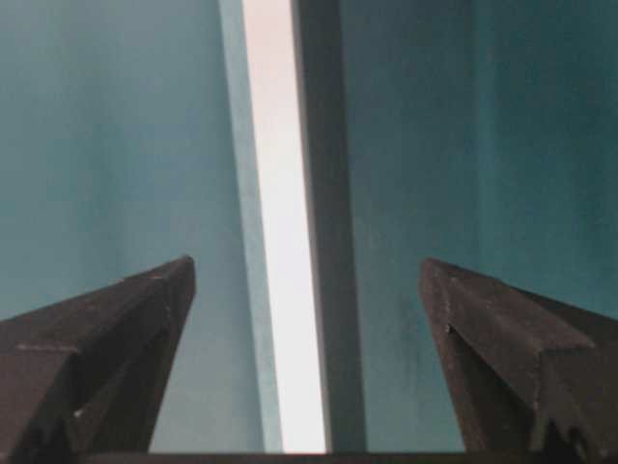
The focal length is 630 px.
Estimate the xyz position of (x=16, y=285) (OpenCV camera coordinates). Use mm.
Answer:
(-124, 19, 269)

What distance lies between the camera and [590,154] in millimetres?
239

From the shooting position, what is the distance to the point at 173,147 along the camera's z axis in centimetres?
25.3

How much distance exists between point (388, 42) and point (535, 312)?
0.158 meters

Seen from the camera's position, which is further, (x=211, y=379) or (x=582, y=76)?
(x=211, y=379)

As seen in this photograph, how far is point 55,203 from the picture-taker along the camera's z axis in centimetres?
26.1

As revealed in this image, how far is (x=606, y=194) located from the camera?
0.789ft

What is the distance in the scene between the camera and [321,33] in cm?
23.7

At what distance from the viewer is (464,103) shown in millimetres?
240

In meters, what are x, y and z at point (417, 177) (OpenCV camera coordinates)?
(0.044, -0.025, 0.247)

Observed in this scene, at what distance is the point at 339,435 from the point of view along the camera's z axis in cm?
26.9

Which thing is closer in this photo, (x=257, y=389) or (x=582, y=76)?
(x=582, y=76)

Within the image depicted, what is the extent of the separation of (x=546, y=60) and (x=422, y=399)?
0.466 feet

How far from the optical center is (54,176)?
0.851ft

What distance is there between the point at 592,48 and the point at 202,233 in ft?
0.542

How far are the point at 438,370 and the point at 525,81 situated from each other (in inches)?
4.68

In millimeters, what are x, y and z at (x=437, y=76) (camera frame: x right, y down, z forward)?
(51, -63, 239)

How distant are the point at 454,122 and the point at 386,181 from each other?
0.112 feet

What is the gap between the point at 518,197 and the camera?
0.804ft

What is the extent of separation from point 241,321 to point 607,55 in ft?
0.573
